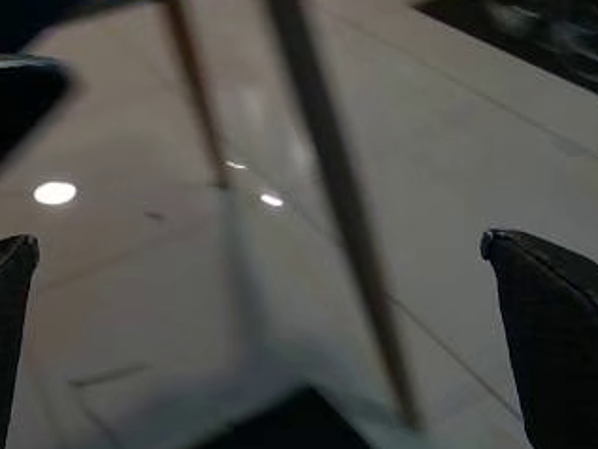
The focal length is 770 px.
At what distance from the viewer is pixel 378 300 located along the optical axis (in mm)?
941

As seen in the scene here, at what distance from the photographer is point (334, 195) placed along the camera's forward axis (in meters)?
0.870

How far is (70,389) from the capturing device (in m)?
1.155

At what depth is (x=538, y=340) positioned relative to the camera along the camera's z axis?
0.096 m

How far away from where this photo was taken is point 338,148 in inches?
33.41

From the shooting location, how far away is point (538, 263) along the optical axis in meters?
0.101
